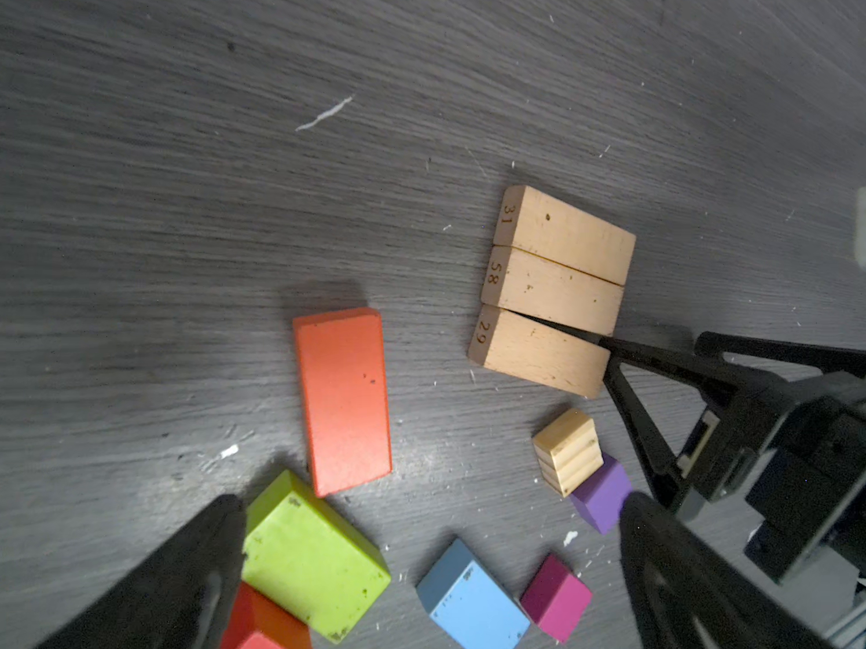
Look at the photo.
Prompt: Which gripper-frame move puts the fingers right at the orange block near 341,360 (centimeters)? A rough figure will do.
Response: left: 3 cm, up: 1 cm, forward: 5 cm

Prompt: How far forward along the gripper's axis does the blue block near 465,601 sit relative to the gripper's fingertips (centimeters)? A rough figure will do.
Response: approximately 4 cm

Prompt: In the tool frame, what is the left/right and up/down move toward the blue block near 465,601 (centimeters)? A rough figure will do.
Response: right: 2 cm, down: 11 cm

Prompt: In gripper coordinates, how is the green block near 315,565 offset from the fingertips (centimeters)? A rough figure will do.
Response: left: 4 cm, down: 6 cm, forward: 2 cm

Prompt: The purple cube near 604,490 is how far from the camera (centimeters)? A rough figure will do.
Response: approximately 21 cm

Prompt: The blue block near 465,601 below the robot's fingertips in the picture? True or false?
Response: true

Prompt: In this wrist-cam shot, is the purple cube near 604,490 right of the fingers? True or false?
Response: true

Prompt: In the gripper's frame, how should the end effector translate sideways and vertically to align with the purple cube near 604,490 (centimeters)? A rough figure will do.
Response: right: 10 cm, down: 9 cm

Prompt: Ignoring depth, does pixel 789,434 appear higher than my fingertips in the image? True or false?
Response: true

